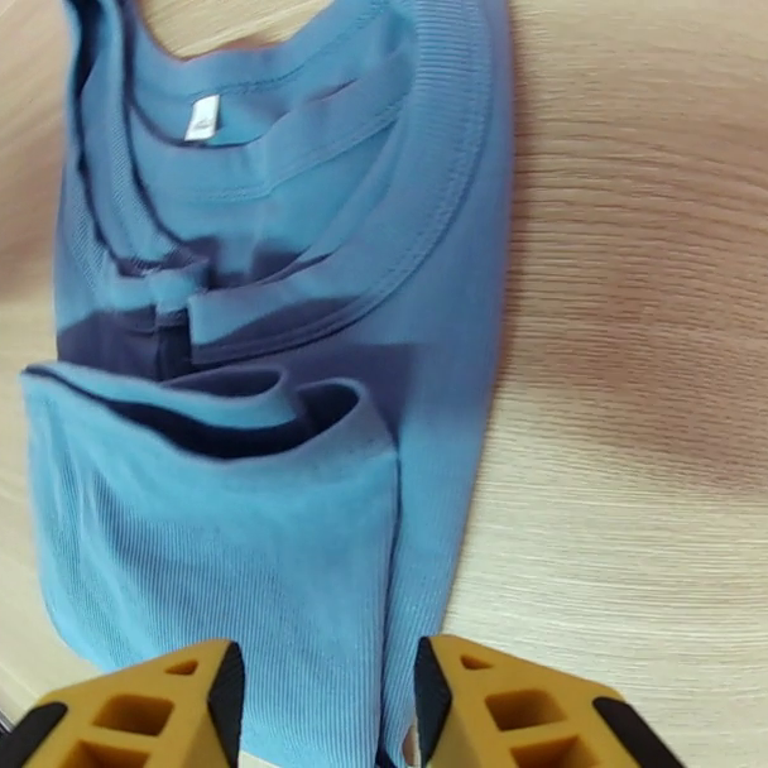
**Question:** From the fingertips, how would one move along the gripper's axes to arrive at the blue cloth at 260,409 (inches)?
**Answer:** 0.8 left, 0.5 up, 2.8 forward

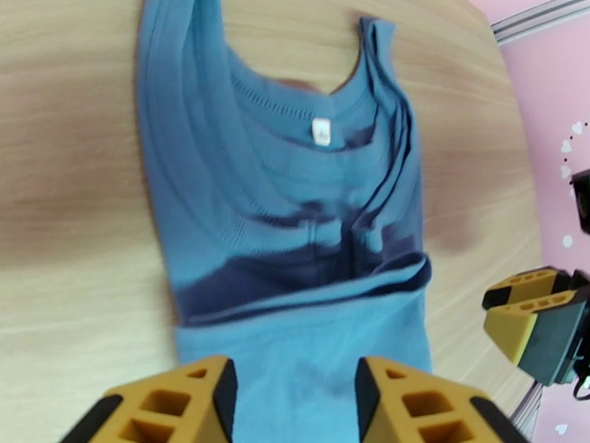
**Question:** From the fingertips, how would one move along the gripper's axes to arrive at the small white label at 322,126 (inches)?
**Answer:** 0.7 right, 1.2 up, 5.7 forward

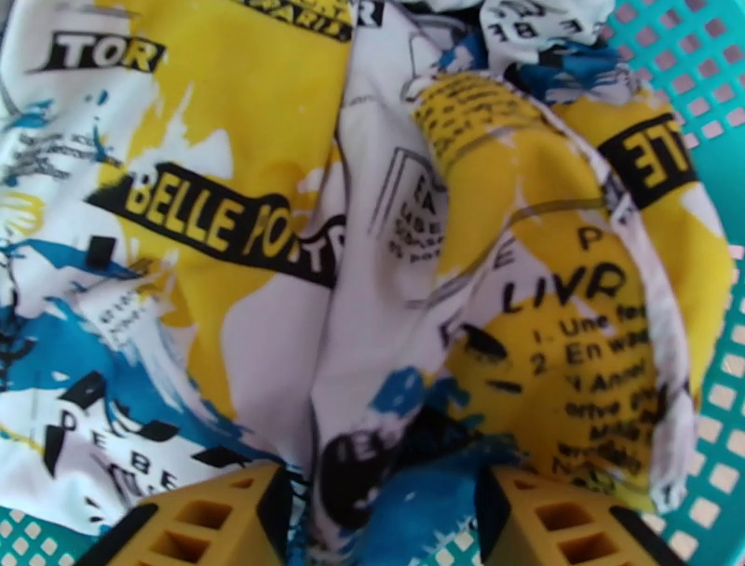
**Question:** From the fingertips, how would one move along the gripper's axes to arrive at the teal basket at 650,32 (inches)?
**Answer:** 3.4 right, 4.9 up, 1.9 forward

